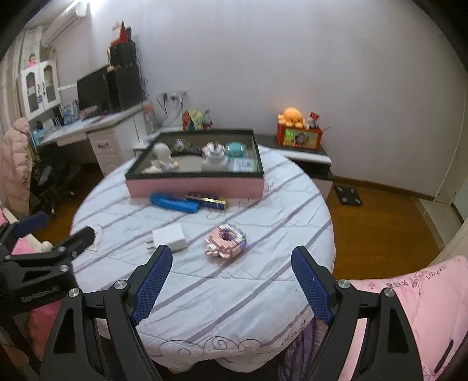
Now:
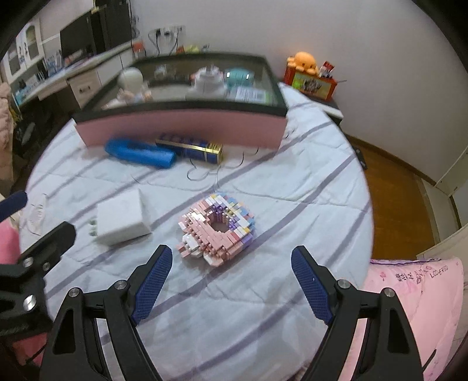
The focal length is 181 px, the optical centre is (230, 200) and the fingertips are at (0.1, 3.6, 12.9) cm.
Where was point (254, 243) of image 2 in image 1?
[247, 249]
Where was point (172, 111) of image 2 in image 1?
[194, 178]
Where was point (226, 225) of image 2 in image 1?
[231, 238]
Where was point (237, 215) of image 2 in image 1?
[236, 232]
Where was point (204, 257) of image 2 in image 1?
[220, 253]
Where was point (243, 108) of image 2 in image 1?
[238, 175]
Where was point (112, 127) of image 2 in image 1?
[153, 186]
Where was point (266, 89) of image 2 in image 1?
[253, 157]
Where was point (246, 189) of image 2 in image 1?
[242, 222]
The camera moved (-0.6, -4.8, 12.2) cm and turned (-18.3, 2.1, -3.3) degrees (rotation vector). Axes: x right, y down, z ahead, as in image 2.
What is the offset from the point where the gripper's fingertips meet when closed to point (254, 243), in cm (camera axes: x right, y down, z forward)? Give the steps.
Same point in image 1: (247, 249)
Lens distortion: small
Without the rotation = (247, 249) rotated by (18.3, -2.1, 3.3) degrees = (239, 191)
Parallax in y = 191 − 243 = -52 px
Pixels from centre = 191 − 200 = -9 px
Depth = (focal length × move down − pixels from centre × move ahead) / parallax = (181 × (-4.8) − (-9) × 12.2) / (-52) = (-868.8 − (-109.8)) / (-52) = -759 / (-52) = 14.6 cm
Right of the camera = (x − centre x) × depth / focal length = (254 − 230) × 14.6 / 181 = 1.9 cm
Down from the camera = (y − centre y) × depth / focal length = (243 − 200) × 14.6 / 181 = 3.5 cm
Offset = (right, down, depth) − fingertips = (1.9, 3.5, 14.6) − (0.1, 3.6, 12.9) = (1.8, -0.1, 1.7) cm
Would closing now pinch that exact spot? no
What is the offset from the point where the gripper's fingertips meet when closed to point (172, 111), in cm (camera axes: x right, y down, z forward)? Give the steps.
Same point in image 1: (194, 178)
Lens distortion: too large to triangulate
Depth ≈ 16.6 cm
Right of the camera ≈ -6.0 cm
Down from the camera ≈ -9.4 cm
Offset = (right, down, depth) − fingertips = (-6.0, -9.4, 16.6) − (0.1, 3.6, 12.9) = (-6.1, -13.0, 3.7) cm
Would closing now pinch that exact spot? no
